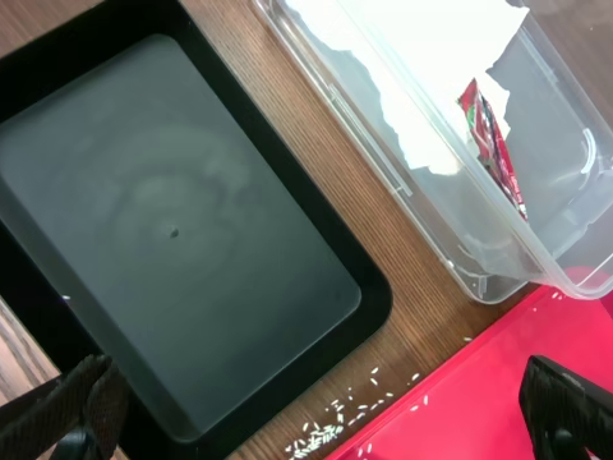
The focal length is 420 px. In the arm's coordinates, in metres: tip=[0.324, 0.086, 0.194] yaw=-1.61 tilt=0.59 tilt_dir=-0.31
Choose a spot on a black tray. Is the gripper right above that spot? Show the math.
Black tray: pixel (146, 224)
Going straight down, the gripper lands at: (270, 308)
Offset right in the image ≈ -0.087 m
Offset up in the image ≈ 0.058 m
Image right, in the arm's axes = (cos(yaw), sin(yaw)) = (cos(-1.61), sin(-1.61)) = (-0.039, -0.999)
Image up, in the arm's axes = (-sin(yaw), cos(yaw)) = (0.999, -0.039)
Move = offset right × image right + offset up × image up = -0.087 × (-0.039, -0.999) + 0.058 × (0.999, -0.039) = (0.061, 0.085) m
Target = tip + move = (0.324, 0.086) + (0.061, 0.085) = (0.385, 0.171) m
Length of the move = √(0.061² + 0.085²) = 0.105 m
Lined up (within 0.02 m)? 0.105 ≥ 0.02, so no
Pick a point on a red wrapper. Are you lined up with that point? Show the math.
Red wrapper: pixel (494, 157)
Going straight down, the gripper lands at: (270, 308)
Offset right in the image ≈ 0.140 m
Offset up in the image ≈ 0.102 m
Image right, in the arm's axes = (cos(yaw), sin(yaw)) = (cos(-1.61), sin(-1.61)) = (-0.039, -0.999)
Image up, in the arm's axes = (-sin(yaw), cos(yaw)) = (0.999, -0.039)
Move = offset right × image right + offset up × image up = 0.140 × (-0.039, -0.999) + 0.102 × (0.999, -0.039) = (0.096, -0.144) m
Target = tip + move = (0.324, 0.086) + (0.096, -0.144) = (0.420, -0.058) m
Length of the move = √(0.096² + (-0.144)²) = 0.173 m
Lined up (within 0.02 m)? 0.173 ≥ 0.02, so no
